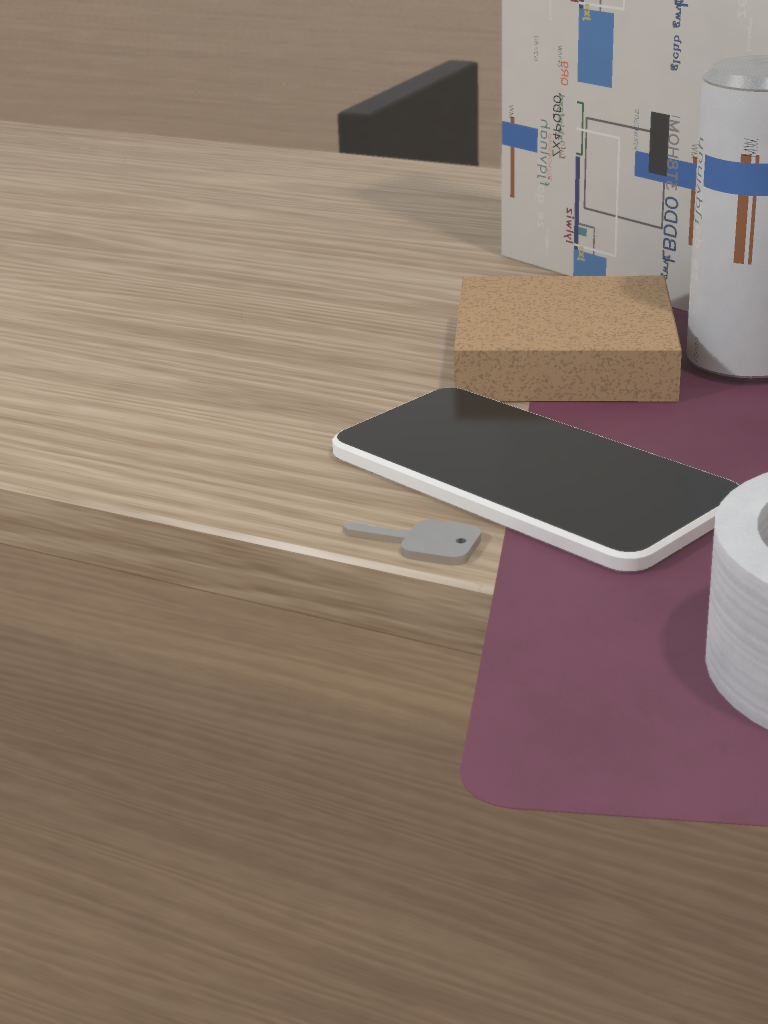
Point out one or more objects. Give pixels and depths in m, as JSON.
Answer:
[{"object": "box", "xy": [567, 339], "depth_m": 0.695}]

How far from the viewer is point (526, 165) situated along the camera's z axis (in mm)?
843

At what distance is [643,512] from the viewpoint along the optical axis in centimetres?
58.4

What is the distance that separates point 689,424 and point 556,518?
0.12 metres

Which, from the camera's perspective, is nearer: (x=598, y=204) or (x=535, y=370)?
(x=535, y=370)

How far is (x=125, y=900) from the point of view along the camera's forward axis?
1.36 metres

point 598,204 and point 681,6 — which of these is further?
point 598,204

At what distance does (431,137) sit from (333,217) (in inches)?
77.45

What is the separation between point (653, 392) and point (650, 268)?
0.13 metres

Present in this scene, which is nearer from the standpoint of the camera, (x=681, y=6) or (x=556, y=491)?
(x=556, y=491)

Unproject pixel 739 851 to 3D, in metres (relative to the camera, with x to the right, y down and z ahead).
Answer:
(0.309, 0.295, 1.386)

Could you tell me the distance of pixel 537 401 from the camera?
2.291 feet

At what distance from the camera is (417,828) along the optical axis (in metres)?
1.43

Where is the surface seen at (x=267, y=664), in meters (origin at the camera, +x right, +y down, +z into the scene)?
(-0.123, 0.160, 1.680)

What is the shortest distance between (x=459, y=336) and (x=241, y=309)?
0.16 m

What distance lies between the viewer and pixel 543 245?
0.85m

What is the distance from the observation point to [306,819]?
1445 mm

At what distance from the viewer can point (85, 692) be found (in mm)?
1644
